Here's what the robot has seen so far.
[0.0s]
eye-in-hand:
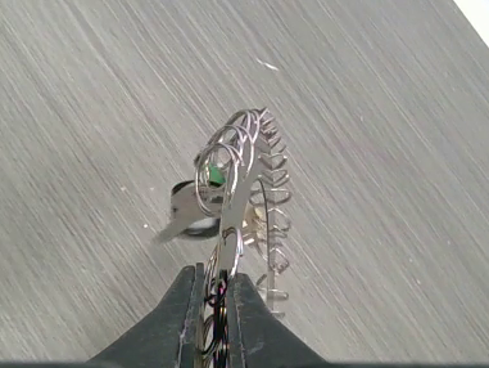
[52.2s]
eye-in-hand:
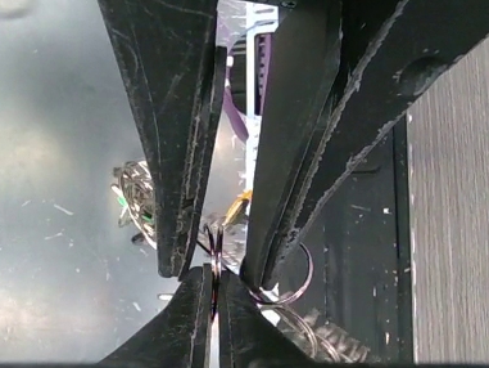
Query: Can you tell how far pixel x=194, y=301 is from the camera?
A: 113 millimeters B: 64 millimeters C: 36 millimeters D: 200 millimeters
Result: A
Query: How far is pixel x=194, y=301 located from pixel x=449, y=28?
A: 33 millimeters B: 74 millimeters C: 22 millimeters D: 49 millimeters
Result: B
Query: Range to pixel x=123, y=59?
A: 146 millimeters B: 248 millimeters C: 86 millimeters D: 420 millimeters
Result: C
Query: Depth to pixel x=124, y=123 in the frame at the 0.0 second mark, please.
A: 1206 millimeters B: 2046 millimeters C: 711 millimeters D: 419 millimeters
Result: D
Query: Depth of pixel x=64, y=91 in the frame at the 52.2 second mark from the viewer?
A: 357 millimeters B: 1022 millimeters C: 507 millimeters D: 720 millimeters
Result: C
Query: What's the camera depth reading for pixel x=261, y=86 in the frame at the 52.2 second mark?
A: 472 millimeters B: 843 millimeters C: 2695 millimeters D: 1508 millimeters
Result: A
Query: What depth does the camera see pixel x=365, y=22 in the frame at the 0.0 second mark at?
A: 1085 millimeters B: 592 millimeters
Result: B
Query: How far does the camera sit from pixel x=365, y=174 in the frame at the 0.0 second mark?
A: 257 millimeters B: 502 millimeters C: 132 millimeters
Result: B
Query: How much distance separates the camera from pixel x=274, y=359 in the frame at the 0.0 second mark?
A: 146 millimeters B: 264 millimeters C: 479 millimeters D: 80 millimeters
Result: D
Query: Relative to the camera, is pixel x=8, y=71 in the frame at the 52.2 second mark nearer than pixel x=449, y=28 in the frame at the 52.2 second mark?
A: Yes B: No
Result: B
